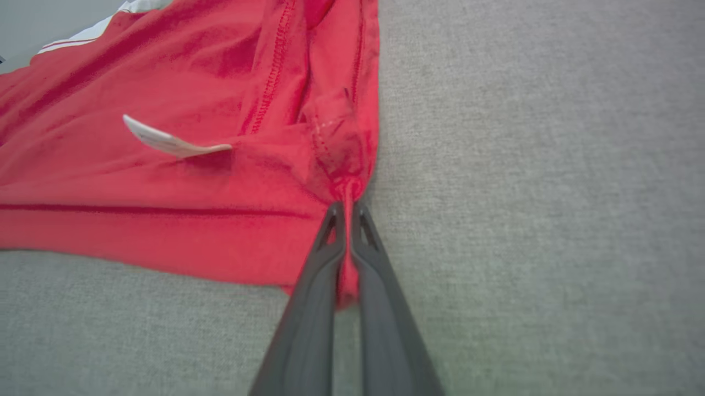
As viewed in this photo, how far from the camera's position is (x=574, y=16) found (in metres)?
0.144

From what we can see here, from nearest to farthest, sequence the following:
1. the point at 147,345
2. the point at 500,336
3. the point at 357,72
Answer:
the point at 500,336, the point at 147,345, the point at 357,72

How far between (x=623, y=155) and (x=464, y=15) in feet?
0.379

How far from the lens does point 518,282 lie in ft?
0.299

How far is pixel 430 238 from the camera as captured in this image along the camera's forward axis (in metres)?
0.104

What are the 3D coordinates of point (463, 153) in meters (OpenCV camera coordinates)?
(0.049, -0.018, 0.116)

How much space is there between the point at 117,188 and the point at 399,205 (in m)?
0.148

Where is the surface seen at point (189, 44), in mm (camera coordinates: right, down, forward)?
(-108, -100, 175)

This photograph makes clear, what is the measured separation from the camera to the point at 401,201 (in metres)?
0.113

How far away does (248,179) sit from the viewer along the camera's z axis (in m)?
0.127

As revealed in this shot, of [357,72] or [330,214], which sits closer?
[330,214]

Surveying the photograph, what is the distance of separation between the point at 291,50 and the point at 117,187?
120 mm

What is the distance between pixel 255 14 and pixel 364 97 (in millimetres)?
104

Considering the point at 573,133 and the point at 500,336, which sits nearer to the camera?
the point at 500,336

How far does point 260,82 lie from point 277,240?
3.40 inches

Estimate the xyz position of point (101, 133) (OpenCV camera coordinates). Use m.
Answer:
(-0.157, -0.038, 0.162)

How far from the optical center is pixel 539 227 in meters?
0.098

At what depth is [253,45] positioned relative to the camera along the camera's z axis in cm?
16.1

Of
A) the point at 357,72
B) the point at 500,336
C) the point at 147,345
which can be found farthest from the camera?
the point at 357,72

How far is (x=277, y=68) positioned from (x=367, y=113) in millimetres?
57

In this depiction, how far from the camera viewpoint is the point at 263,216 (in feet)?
0.398

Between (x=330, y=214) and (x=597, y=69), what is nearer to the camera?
(x=330, y=214)

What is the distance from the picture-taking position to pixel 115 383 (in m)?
0.105
